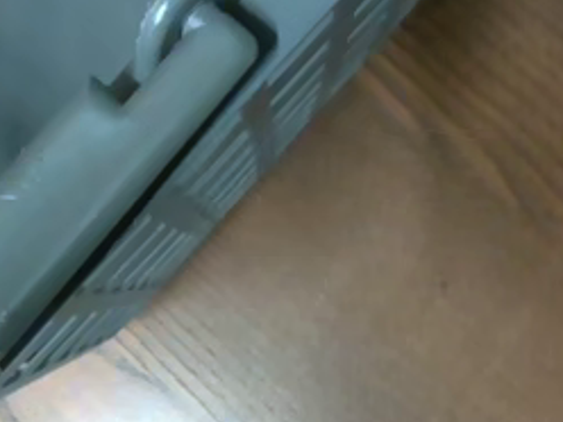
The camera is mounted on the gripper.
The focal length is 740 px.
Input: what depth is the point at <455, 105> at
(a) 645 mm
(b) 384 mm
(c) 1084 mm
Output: (b)
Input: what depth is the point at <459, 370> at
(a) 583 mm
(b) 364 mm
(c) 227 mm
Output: (b)
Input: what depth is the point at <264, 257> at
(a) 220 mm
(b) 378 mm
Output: (b)
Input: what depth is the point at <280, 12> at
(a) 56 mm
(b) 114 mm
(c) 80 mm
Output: (b)
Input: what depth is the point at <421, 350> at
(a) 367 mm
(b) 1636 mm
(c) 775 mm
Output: (a)
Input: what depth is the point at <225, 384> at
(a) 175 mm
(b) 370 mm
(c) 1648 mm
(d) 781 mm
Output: (b)
